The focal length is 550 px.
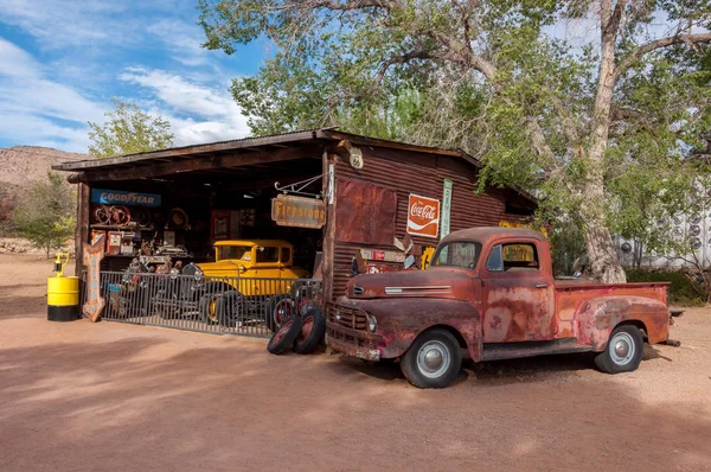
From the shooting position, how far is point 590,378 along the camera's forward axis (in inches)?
287

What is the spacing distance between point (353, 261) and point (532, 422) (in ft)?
14.6

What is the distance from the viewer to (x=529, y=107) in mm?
11797

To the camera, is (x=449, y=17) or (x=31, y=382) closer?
(x=31, y=382)

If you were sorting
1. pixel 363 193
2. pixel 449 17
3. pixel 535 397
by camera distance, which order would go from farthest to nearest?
pixel 449 17
pixel 363 193
pixel 535 397

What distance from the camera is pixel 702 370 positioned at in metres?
7.96

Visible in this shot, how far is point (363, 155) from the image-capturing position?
31.6 feet

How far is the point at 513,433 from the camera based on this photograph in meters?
5.04

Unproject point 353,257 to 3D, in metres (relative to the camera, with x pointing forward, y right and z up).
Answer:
(9.46, -0.03, -0.37)

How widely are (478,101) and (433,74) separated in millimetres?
2288

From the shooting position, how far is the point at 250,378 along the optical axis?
701cm

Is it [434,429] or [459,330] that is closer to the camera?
[434,429]

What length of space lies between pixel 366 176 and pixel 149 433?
5.99 m

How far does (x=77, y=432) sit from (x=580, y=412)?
192 inches

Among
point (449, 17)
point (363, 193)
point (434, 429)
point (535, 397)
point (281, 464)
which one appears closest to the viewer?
point (281, 464)

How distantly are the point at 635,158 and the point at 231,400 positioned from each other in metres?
9.25

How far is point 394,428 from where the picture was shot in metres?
5.10

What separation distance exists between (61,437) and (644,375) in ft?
23.1

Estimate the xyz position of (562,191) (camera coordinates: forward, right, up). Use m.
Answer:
(10.71, 4.00, 0.86)

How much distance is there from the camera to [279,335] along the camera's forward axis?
8.71 metres

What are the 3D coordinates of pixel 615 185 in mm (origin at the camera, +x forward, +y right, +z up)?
(10297, 4836, 936)

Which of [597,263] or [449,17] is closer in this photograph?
[597,263]

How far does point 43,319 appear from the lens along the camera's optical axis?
12180 millimetres
